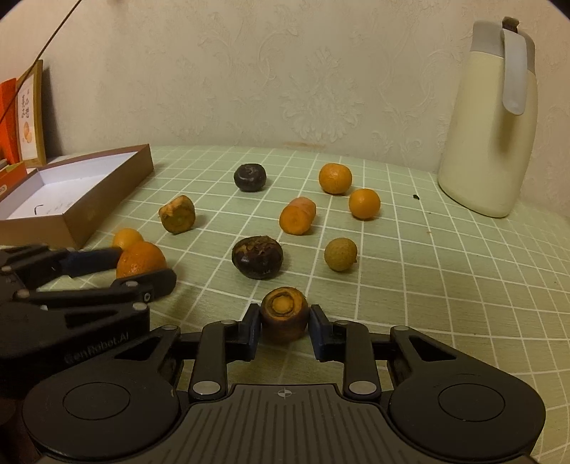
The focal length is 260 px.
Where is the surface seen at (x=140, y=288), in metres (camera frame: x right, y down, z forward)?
(-0.084, 0.025, 0.139)

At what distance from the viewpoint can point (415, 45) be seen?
29.2 centimetres

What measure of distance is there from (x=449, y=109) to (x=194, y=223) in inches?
16.86

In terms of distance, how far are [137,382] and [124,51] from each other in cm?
66.0

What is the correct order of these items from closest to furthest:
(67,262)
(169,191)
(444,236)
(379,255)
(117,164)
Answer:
(67,262) → (379,255) → (444,236) → (169,191) → (117,164)

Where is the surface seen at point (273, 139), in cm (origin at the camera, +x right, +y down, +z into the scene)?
(-1.9, -19.8, 46.5)

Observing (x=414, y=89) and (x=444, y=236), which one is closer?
(x=444, y=236)

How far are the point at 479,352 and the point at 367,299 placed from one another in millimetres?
101

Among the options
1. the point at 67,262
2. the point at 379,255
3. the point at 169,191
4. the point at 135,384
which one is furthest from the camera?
the point at 169,191

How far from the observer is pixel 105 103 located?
0.482 m

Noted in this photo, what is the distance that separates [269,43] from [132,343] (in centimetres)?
46.8

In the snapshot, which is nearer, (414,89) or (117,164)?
(414,89)

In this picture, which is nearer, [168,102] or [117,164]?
[117,164]

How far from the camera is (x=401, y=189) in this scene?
13.17 inches

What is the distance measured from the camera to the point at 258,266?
0.658ft

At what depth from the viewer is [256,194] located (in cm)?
31.7

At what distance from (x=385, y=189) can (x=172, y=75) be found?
456mm

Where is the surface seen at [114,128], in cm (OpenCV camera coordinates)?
(-42.5, -29.7, 52.2)

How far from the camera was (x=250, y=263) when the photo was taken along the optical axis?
7.89 inches

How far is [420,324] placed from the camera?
0.172 metres

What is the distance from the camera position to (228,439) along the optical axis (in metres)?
0.041

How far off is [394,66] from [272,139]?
0.257 metres

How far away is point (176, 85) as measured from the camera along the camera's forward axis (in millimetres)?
432
